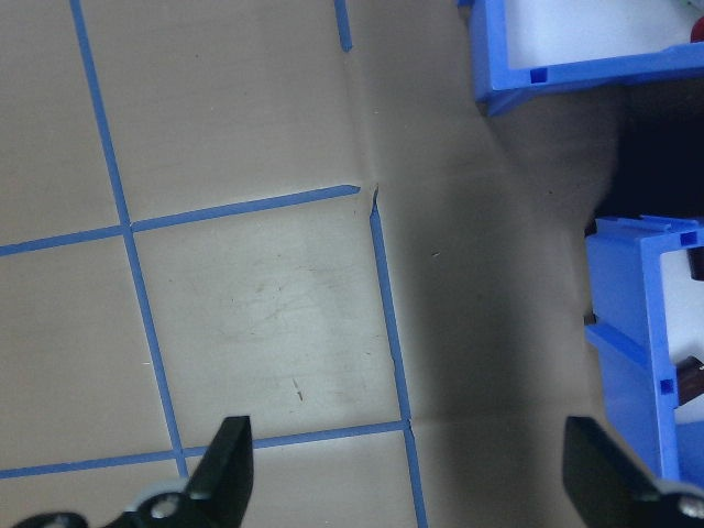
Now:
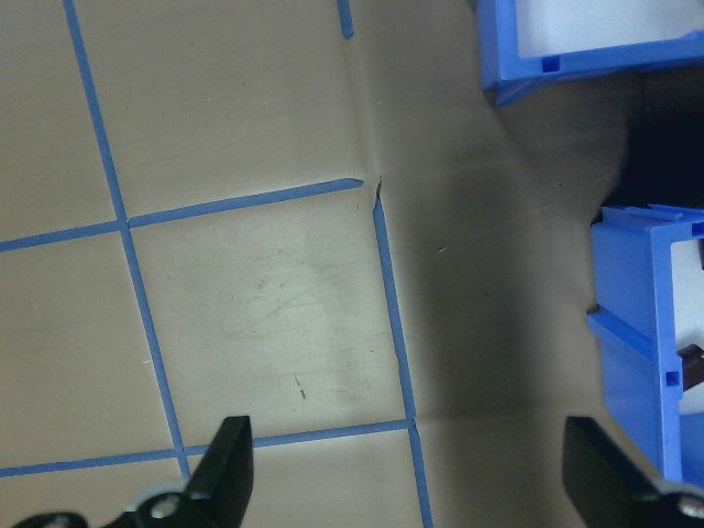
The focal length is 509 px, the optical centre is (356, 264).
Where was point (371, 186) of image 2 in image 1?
[368, 193]
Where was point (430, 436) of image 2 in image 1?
[425, 437]
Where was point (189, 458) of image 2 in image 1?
[188, 459]
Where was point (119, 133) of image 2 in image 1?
[124, 140]
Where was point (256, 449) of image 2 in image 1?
[255, 449]
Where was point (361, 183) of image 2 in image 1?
[358, 189]
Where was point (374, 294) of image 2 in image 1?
[371, 297]
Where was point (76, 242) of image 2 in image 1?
[80, 246]
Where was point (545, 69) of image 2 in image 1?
[533, 80]
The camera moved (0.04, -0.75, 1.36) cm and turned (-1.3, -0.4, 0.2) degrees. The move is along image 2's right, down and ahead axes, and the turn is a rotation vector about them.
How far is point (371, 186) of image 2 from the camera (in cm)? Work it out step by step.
Match in image 1: (368, 193)
Lens distortion: small
With the camera's turn undone = (368, 193) rotated by (1.3, 0.4, -0.2) degrees = (371, 181)
Parallax in y = 181 - 186 = -5 px, too small to triangulate
Estimated depth ≈ 46.1 cm
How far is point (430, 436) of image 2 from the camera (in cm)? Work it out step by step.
Match in image 1: (425, 437)
Lens distortion: small
With the camera's turn undone = (425, 437) rotated by (1.3, 0.4, -0.2) degrees = (429, 424)
Parallax in y = 424 - 436 = -12 px
Pixels from centre = 424 - 264 = 160 px
Depth = (focal length * move down - pixels from centre * move ahead) / parallax = (509 * (-0.75) - 160 * 1.36) / (-12) = (-381.75 - 217.6) / (-12) = -599.35 / (-12) = 49.9 cm
